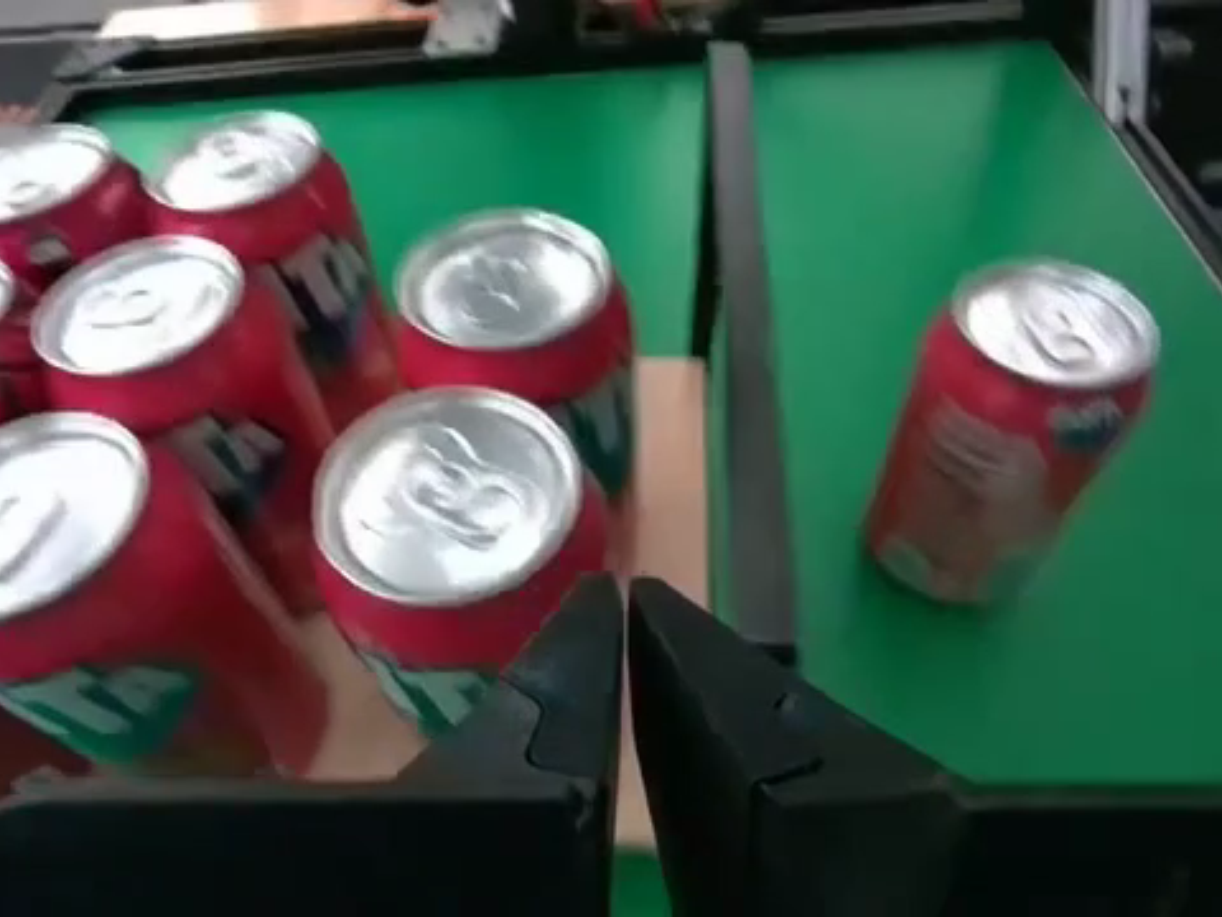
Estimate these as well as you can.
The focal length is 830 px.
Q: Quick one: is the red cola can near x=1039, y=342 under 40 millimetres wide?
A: No
